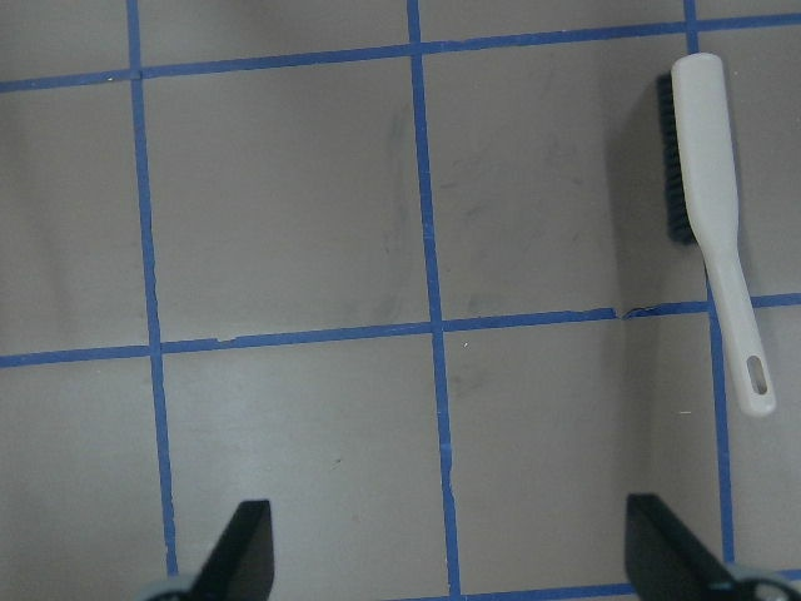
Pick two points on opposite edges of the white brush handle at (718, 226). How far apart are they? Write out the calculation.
Real size ≈ 27.6 cm
Endpoints: (691, 56), (748, 413)
Size in pixels = sqrt((748 - 691)^2 + (413 - 56)^2) = 362 px
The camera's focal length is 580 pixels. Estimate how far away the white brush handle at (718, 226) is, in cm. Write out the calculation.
Distance = focal length * real size / size in pixels = 580 * 27.6 / 362 = 44.2 cm
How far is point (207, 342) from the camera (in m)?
0.506
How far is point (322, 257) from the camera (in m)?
0.504
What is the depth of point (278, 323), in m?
0.505
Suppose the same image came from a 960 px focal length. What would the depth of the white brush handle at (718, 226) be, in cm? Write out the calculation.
Distance = focal length * real size / size in pixels = 960 * 27.6 / 362 = 73.2 cm
